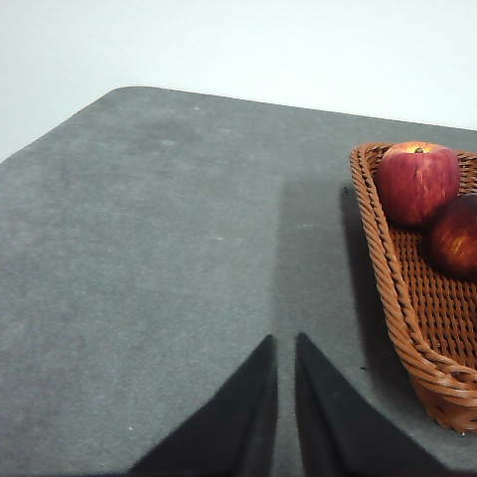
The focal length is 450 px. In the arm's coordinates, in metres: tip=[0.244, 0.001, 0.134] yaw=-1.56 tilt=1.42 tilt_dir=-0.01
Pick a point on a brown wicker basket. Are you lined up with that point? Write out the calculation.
Brown wicker basket: at (409, 319)
Going straight down, the gripper lands: below the image
Error right in the image ~ 0.067 m
Error up in the image ~ 0.083 m
Image right, in the arm's axes = (cos(yaw), sin(yaw)) = (cos(-1.56), sin(-1.56)) = (0.011, -1.000)
Image up, in the arm's axes = (-sin(yaw), cos(yaw)) = (1.000, 0.011)
Move = error right * image right + error up * image up = 0.067 * (0.011, -1.000) + 0.083 * (1.000, 0.011) = (0.084, -0.066) m
Goal = tip + move = (0.244, 0.001) + (0.084, -0.066) = (0.328, -0.065) m
Length of the move = sqrt(0.084**2 + (-0.066)**2) = 0.107 m
Lined up (within 0.02 m)? 0.107 >= 0.02, so no
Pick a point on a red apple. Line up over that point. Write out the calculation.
Red apple: at (418, 180)
Going straight down, the gripper lands: below the image
Error right in the image ~ 0.111 m
Error up in the image ~ 0.246 m
Image right, in the arm's axes = (cos(yaw), sin(yaw)) = (cos(-1.56), sin(-1.56)) = (0.011, -1.000)
Image up, in the arm's axes = (-sin(yaw), cos(yaw)) = (1.000, 0.011)
Move = error right * image right + error up * image up = 0.111 * (0.011, -1.000) + 0.246 * (1.000, 0.011) = (0.247, -0.108) m
Goal = tip + move = (0.244, 0.001) + (0.247, -0.108) = (0.491, -0.107) m
Length of the move = sqrt(0.247**2 + (-0.108)**2) = 0.270 m
Lined up already (within 0.02 m)? 0.270 >= 0.02, so no
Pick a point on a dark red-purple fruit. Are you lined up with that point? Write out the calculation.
Dark red-purple fruit: at (472, 232)
Going straight down, the gripper lands: below the image
Error right in the image ~ 0.137 m
Error up in the image ~ 0.188 m
Image right, in the arm's axes = (cos(yaw), sin(yaw)) = (cos(-1.56), sin(-1.56)) = (0.011, -1.000)
Image up, in the arm's axes = (-sin(yaw), cos(yaw)) = (1.000, 0.011)
Move = error right * image right + error up * image up = 0.137 * (0.011, -1.000) + 0.188 * (1.000, 0.011) = (0.190, -0.135) m
Goal = tip + move = (0.244, 0.001) + (0.190, -0.135) = (0.434, -0.134) m
Length of the move = sqrt(0.190**2 + (-0.135)**2) = 0.233 m
Lined up (within 0.02 m)? 0.233 >= 0.02, so no
